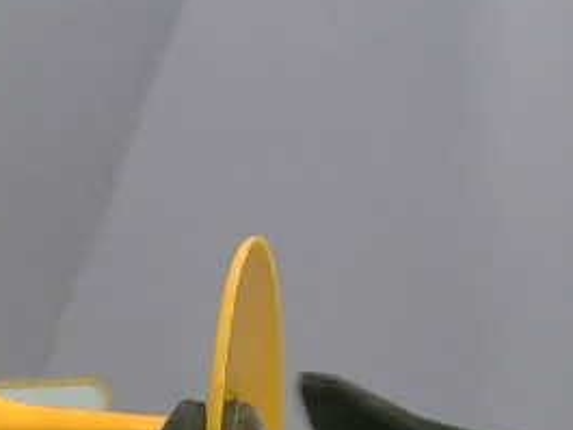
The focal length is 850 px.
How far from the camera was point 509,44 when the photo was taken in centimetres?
80.1

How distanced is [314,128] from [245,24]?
0.139m

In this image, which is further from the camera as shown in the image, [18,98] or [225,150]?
[225,150]

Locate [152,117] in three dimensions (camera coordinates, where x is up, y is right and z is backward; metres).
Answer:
(0.111, -0.157, -1.001)

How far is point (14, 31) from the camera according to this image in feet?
2.586

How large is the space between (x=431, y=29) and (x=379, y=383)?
35.7cm

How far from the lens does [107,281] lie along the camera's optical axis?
105.1cm

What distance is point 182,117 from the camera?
981 millimetres

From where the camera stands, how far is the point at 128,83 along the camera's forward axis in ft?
3.155

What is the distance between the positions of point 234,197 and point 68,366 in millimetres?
344

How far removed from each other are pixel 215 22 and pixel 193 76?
0.063m

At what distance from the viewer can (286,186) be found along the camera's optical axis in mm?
921

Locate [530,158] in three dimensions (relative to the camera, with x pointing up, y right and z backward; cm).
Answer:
(5.0, 22.3, -79.5)

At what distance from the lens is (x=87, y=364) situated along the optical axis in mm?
1075

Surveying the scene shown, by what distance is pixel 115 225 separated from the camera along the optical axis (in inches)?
40.93

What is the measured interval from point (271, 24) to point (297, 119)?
0.104 meters

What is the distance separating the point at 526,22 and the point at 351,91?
0.180 metres

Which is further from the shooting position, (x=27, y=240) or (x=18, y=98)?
(x=27, y=240)

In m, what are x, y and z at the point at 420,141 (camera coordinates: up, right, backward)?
(0.070, 0.130, -0.845)

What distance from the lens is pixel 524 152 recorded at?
799mm
